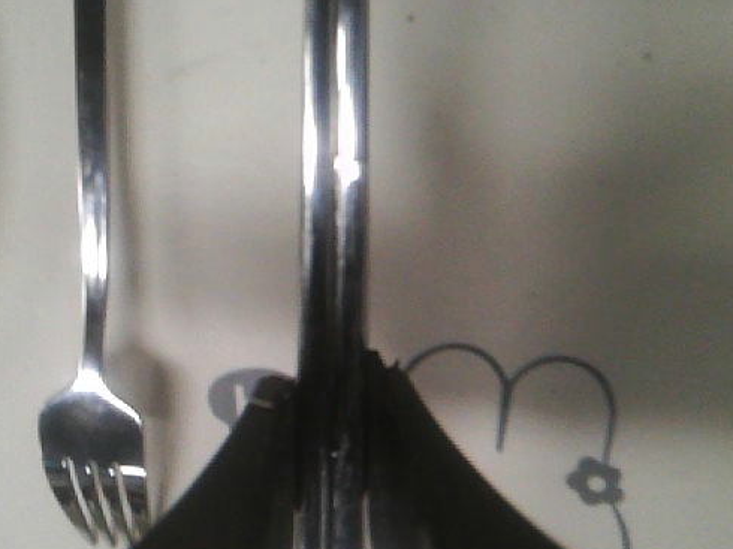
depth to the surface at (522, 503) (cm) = 17.0
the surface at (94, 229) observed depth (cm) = 16.1
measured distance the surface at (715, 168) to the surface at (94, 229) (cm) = 12.9
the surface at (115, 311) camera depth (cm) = 16.7
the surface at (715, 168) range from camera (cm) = 14.9
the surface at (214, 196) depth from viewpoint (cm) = 15.8
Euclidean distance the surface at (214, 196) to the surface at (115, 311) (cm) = 3.6
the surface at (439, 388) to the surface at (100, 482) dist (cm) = 7.8
